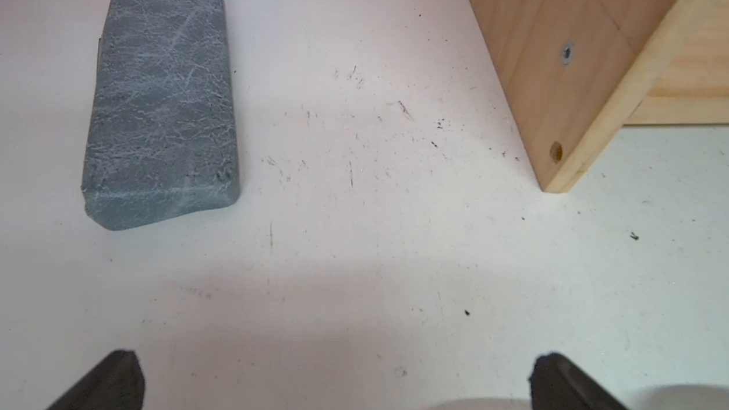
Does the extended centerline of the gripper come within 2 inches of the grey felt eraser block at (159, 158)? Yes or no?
No.
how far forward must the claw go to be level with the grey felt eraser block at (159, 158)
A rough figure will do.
10 centimetres.
